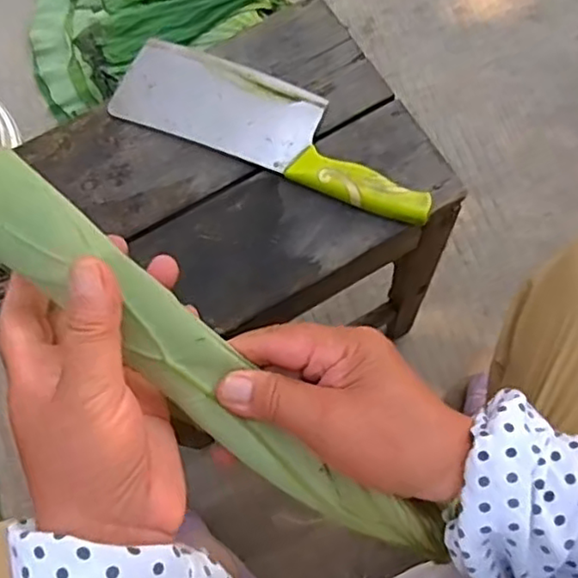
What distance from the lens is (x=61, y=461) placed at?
276 millimetres

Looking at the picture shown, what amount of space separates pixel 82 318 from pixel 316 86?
379 mm

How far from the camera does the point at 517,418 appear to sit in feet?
1.031

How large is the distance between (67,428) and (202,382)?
75 mm

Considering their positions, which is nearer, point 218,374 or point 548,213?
point 218,374

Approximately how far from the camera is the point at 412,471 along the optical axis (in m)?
0.311

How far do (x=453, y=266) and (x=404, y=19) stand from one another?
53.1cm

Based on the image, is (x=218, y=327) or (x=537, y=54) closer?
(x=218, y=327)

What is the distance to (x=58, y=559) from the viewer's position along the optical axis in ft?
0.856

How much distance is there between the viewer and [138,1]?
41.30 inches

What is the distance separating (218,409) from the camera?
339mm

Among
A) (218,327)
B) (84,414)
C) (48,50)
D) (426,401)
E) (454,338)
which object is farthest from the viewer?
(48,50)

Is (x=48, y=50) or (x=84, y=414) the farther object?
(x=48, y=50)

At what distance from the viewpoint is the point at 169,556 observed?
27.5 cm

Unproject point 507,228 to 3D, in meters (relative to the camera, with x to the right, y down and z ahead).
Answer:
(0.361, -0.100, 1.062)

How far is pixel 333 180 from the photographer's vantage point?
52.6 centimetres

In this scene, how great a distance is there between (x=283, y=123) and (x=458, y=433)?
0.335 metres

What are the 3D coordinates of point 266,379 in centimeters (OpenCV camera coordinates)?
(-1.2, 4.7, 33.3)

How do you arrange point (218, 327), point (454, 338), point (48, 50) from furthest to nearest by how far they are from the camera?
point (48, 50), point (454, 338), point (218, 327)

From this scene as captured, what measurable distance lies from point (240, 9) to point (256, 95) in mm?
547

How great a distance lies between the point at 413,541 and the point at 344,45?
43.6 cm

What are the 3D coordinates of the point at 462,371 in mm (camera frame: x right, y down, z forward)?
(265, 125, 980)

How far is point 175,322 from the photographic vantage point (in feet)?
1.039
